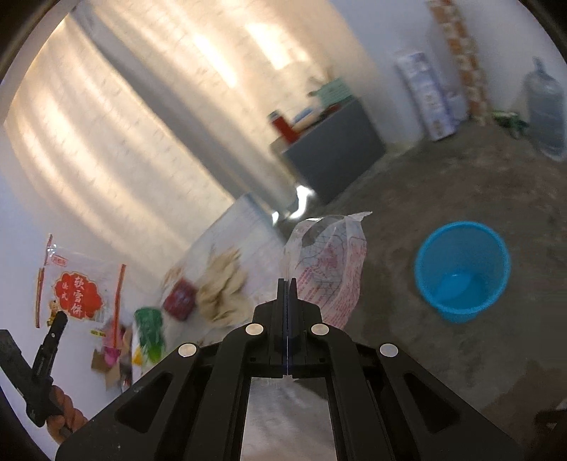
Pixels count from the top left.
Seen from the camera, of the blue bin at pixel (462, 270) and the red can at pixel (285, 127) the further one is the red can.
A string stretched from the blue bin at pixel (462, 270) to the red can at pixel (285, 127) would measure 0.99 m.
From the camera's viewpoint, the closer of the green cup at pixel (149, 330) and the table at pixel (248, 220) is the green cup.
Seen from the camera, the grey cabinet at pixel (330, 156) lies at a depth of 1.10 m.
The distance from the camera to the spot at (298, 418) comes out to 0.25 m.
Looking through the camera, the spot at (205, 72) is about 0.89 m away.
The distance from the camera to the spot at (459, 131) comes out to 0.87 m.
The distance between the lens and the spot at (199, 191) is 1.22 m.
